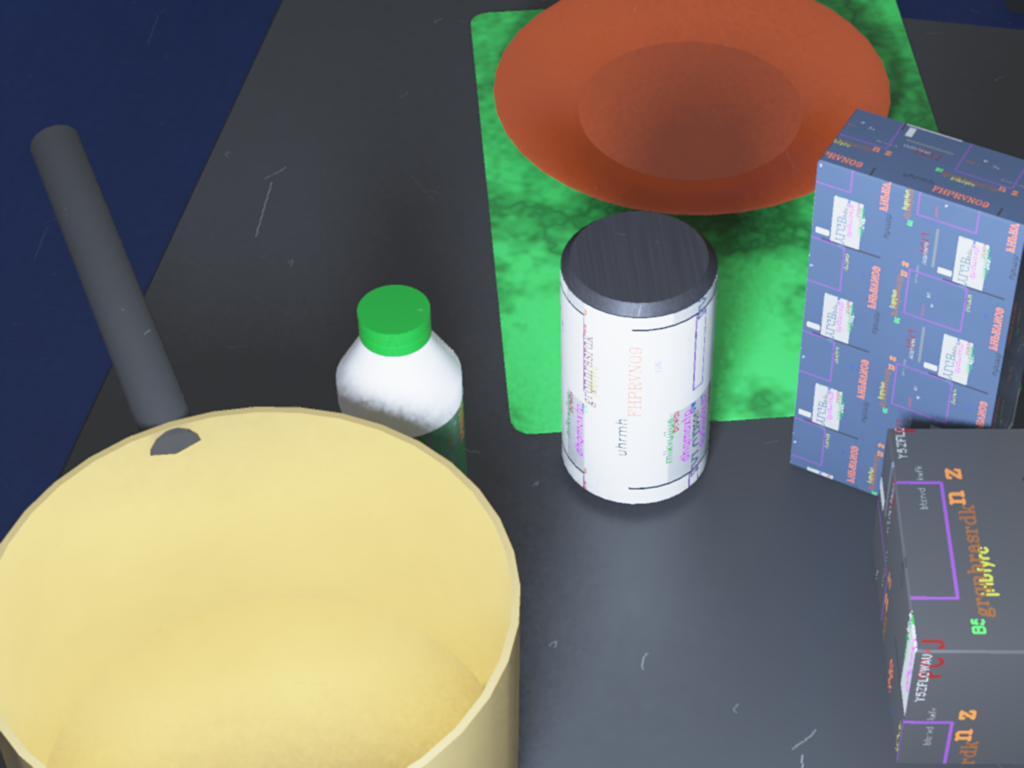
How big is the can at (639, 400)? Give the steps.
Physical size ~ 13.3 cm
Edges: (639, 211), (639, 504)
Apparent size = 504 - 211 = 293 px
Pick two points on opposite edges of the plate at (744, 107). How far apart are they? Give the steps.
Physical size ~ 20.4 cm
Edges: (496, 107), (888, 107)
Apparent size = 888 - 496 = 392 px
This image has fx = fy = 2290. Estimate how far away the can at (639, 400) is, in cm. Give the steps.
Depth = focal length * physical size / apparent size = 2290 * 13.3 / 293 = 103.9 cm
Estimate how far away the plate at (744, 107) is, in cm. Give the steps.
Depth = focal length * physical size / apparent size = 2290 * 20.4 / 392 = 119.2 cm
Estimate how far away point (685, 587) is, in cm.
98.9
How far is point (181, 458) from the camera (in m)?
0.92
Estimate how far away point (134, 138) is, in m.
2.21
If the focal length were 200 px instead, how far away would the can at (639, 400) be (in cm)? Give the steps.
Depth = focal length * physical size / apparent size = 200 * 13.3 / 293 = 9.1 cm
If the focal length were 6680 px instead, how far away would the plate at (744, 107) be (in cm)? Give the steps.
Depth = focal length * physical size / apparent size = 6680 * 20.4 / 392 = 347.6 cm
